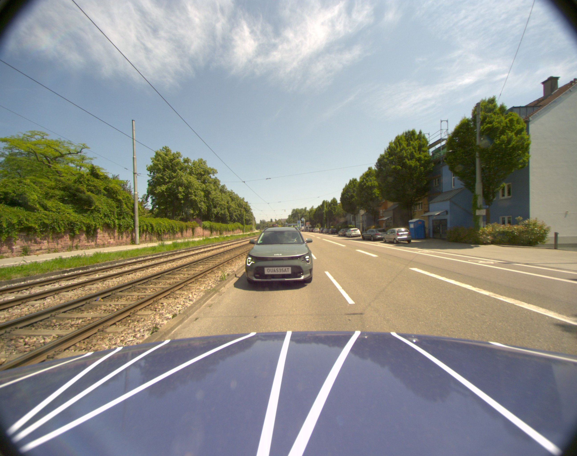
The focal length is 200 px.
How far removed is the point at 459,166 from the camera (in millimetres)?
16370

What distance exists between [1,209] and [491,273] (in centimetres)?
2204

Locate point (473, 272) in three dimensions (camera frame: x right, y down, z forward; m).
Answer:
(6.35, 1.46, 7.01)

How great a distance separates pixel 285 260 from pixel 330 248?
445 inches

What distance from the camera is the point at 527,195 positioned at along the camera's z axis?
15305mm

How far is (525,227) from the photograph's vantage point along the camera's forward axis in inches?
582

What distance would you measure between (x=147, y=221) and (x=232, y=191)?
167ft

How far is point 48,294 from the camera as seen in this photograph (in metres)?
5.85

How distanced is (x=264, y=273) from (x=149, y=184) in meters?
45.3

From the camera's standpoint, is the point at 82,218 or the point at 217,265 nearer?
the point at 217,265

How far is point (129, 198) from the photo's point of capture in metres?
18.5

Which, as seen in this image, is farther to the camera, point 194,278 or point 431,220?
point 431,220

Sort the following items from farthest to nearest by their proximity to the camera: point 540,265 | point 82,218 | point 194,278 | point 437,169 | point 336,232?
point 336,232 > point 437,169 > point 82,218 > point 540,265 > point 194,278

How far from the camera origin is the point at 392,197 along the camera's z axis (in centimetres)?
2581

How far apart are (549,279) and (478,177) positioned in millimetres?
12436

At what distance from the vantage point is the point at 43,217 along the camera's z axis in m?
11.9

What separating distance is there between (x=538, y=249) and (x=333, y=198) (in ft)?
180

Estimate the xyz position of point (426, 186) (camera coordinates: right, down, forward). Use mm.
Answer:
(16021, -5135, 23735)

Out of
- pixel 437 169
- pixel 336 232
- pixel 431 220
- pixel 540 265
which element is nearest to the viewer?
pixel 540 265

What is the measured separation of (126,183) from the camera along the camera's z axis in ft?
102

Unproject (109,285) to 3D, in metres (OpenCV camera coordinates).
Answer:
(-5.88, 1.80, 6.62)

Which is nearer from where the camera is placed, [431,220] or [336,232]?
[431,220]

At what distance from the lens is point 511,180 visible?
16341 mm
